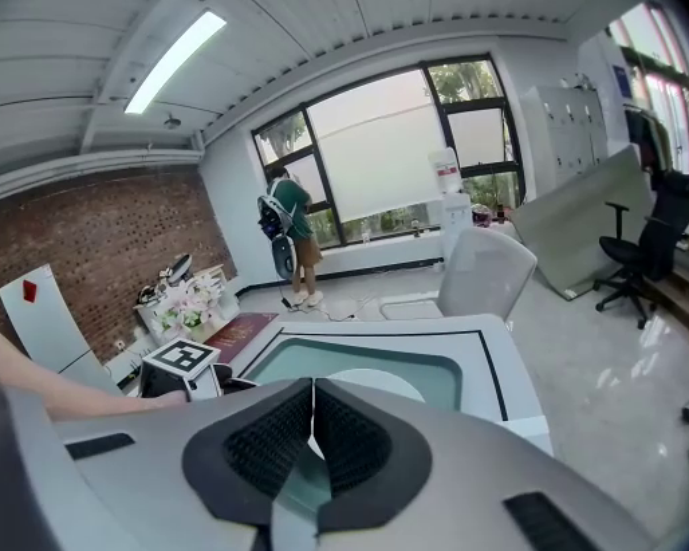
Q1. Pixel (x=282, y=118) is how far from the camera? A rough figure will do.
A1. About 255 cm from the camera.

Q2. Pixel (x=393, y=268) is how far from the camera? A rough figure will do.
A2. About 276 cm from the camera.

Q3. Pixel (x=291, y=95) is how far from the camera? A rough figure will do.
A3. About 216 cm from the camera.

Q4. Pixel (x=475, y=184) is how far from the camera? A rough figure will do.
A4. About 242 cm from the camera.

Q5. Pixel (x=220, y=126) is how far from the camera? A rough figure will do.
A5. About 239 cm from the camera.

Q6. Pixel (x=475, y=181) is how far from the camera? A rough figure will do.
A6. About 240 cm from the camera.

